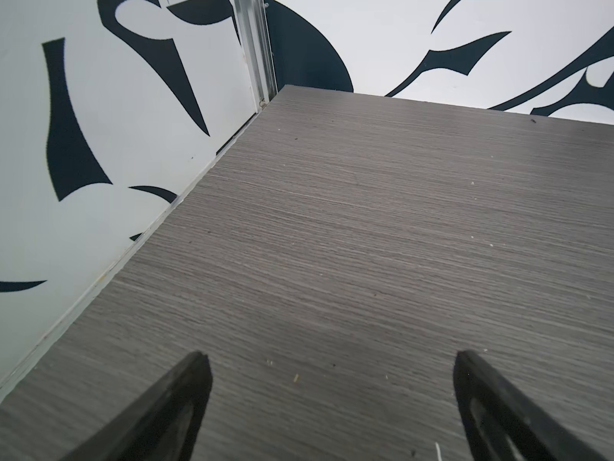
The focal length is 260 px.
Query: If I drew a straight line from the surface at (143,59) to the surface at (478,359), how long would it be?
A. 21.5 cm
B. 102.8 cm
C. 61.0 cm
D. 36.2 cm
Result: D.
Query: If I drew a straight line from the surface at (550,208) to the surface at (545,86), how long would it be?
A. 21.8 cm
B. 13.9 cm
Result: A.
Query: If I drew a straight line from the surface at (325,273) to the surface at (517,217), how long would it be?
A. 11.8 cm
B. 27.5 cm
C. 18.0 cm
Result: C.
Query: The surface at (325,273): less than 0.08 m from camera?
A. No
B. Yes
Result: A.
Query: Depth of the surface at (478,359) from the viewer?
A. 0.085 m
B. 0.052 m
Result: A.
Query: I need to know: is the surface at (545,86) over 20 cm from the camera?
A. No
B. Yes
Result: B.
